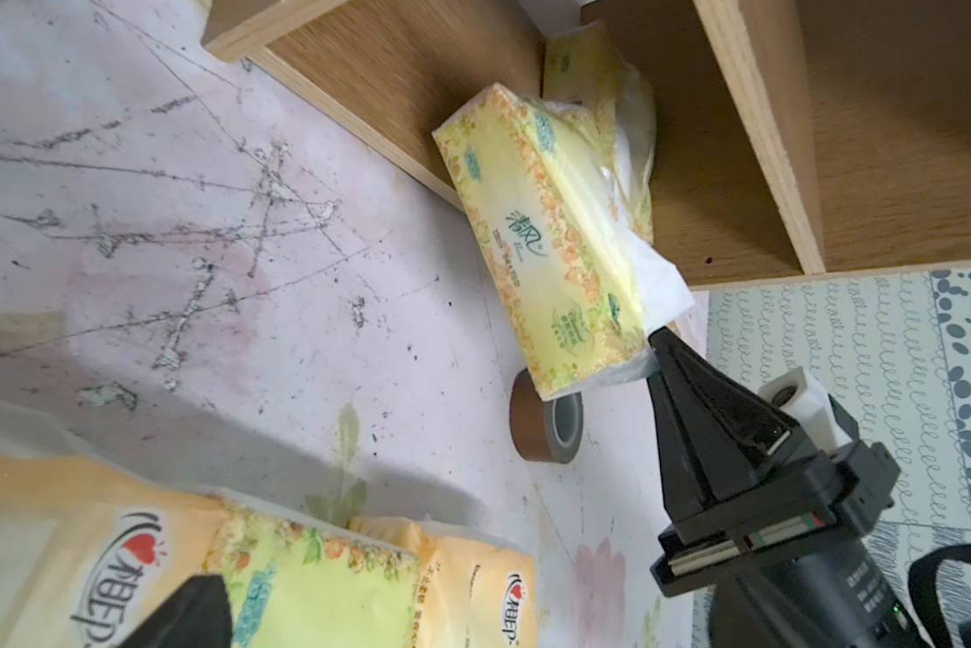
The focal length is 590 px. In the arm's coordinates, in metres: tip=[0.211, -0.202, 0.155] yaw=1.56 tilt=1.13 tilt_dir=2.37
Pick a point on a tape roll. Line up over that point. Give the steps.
Tape roll: at (548, 425)
Where the gripper would land: (177, 549)
Offset right in the image ≈ 0.247 m
Offset up in the image ≈ 0.029 m
Image right, in the arm's axes = (cos(yaw), sin(yaw)) = (cos(1.56), sin(1.56)) = (0.011, 1.000)
Image up, in the arm's axes = (-sin(yaw), cos(yaw)) = (-1.000, 0.011)
Move = offset right × image right + offset up × image up = 0.247 × (0.011, 1.000) + 0.029 × (-1.000, 0.011) = (-0.026, 0.247) m
Goal = tip + move = (0.211, -0.202) + (-0.026, 0.247) = (0.185, 0.045) m
Length of the move = √((-0.026)² + 0.247²) = 0.248 m
Already lined up (within 0.02 m)? 0.248 ≥ 0.02, so no
